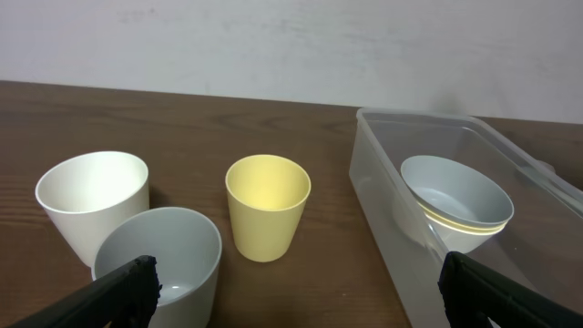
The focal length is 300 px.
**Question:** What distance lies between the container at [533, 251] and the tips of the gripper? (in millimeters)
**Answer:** 347

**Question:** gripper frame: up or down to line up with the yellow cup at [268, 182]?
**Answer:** down

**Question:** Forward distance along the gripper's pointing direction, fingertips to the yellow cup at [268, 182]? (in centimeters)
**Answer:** 19

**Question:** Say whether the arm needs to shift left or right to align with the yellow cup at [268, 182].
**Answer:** left

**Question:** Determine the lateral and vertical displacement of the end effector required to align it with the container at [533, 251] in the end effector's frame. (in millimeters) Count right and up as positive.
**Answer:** (260, -152)

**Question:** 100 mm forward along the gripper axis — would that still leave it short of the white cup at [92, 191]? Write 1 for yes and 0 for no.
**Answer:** 1

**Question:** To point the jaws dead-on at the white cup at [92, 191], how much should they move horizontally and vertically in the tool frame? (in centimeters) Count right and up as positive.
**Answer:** (-18, -7)

